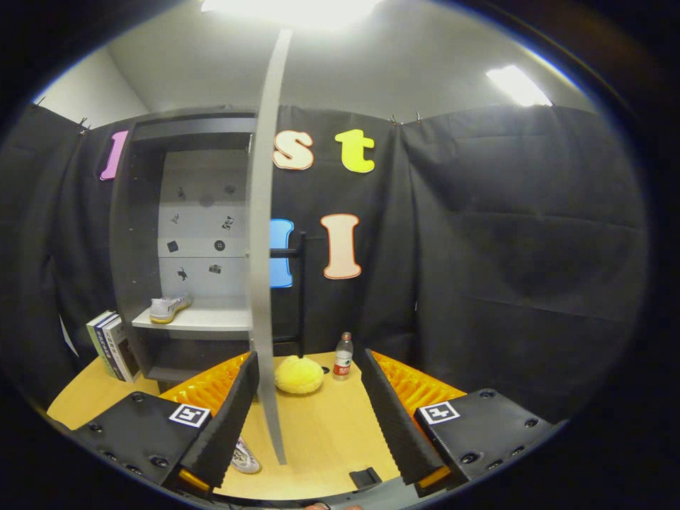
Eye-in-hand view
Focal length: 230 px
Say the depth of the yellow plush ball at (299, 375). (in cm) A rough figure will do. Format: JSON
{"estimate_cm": 63}

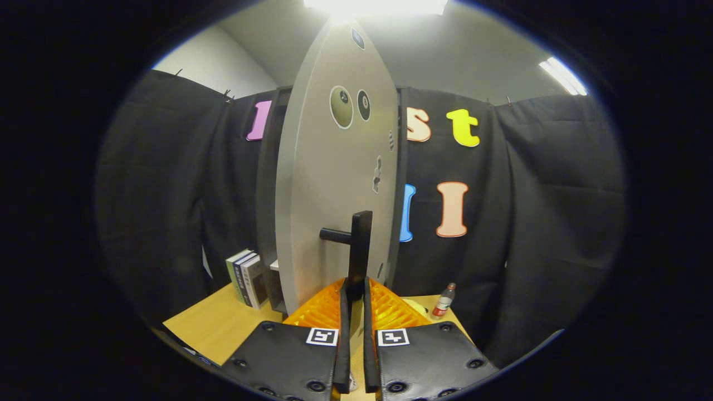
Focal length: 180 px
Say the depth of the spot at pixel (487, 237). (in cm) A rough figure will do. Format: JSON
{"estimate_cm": 79}

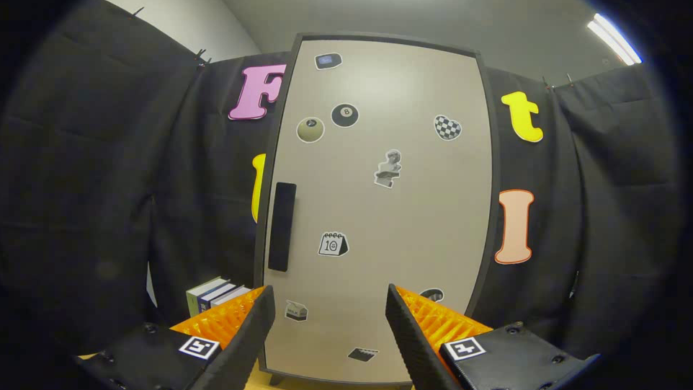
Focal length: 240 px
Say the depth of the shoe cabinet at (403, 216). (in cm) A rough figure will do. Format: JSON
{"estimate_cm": 35}

